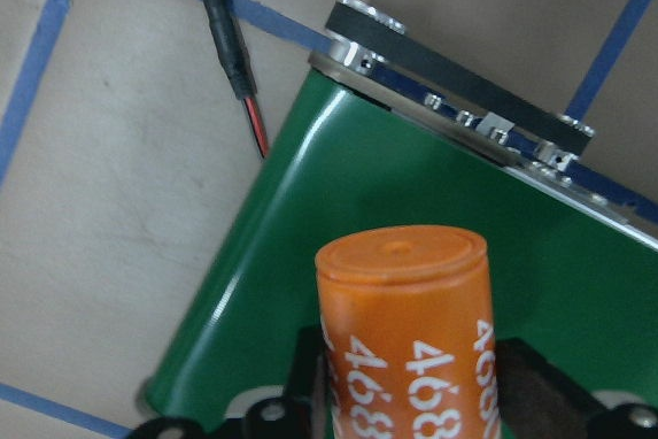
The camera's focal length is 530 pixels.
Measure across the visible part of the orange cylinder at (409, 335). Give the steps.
True span ≈ 4.2 cm
Endpoints: (326, 343), (493, 328)
Apparent span = √((493 - 326)² + (343 - 328)²) = 168 px
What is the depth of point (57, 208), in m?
0.26
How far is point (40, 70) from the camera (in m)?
0.24
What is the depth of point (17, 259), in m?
0.26
